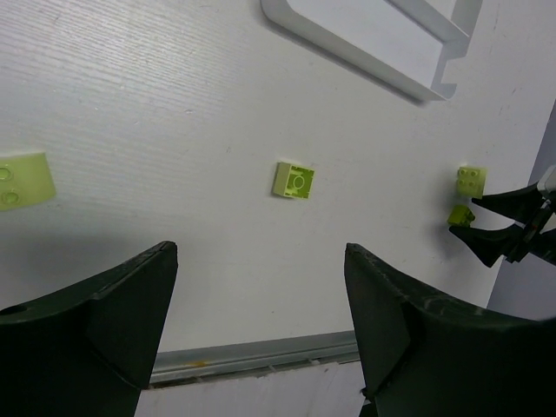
Which is nearest the camera out of the pale brick @ (22, 181) and the lime brick @ (294, 181)?
Answer: the pale brick
how far away is the surface at (300, 16) from the camera in this shot
Answer: roughly 11.0 inches
Is the surface at (469, 31) at less than 30 inches from the camera? (Y/N)
Answer: Y
How far does the camera sit from the surface at (547, 237)?
Answer: roughly 17.0 inches
